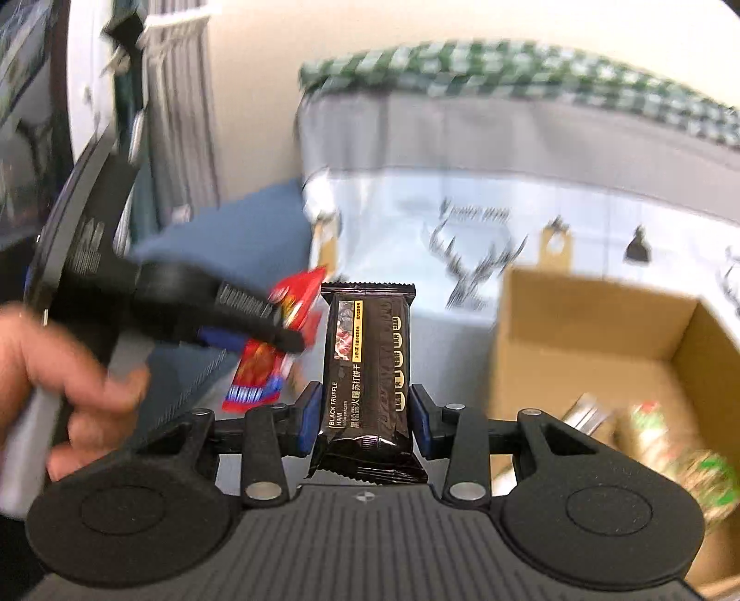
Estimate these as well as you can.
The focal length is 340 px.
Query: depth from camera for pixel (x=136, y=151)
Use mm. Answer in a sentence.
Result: Along the camera's viewing axis, pixel (x=136, y=151) is 580 millimetres out.
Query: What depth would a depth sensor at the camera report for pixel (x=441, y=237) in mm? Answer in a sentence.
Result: Pixel (x=441, y=237) sits 615 millimetres from the camera.
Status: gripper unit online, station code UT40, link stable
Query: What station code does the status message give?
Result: The station code is UT40.
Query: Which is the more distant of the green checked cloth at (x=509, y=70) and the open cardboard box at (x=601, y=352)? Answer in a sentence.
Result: Of the green checked cloth at (x=509, y=70) and the open cardboard box at (x=601, y=352), the camera is farther from the green checked cloth.
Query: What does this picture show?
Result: A black gripper holds up a dark snack packet beside an open cardboard box, while a hand on the left holds another device near a red packet.
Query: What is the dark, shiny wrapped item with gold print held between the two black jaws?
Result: A black truffle ham cracker packet
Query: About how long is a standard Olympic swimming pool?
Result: 50 metres
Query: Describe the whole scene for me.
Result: A black gripper holds a dark snack packet in the middle of the view, with an open cardboard box containing a few packaged items on the right. On the left, a hand grips the handle of another black device, near a red packet. Behind them are a blue seat-like surface, a pale cloth printed with antlers and a green checked cloth.
